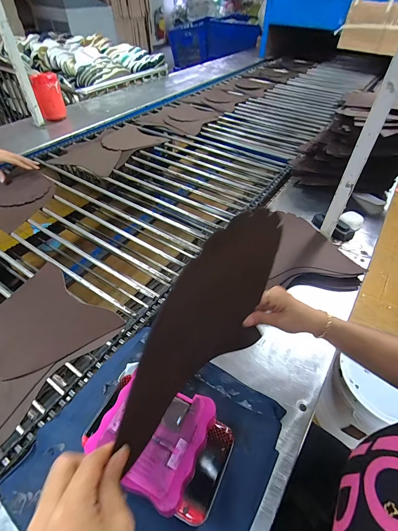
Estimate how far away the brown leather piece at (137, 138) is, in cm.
116.5
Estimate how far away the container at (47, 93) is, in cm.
122.7
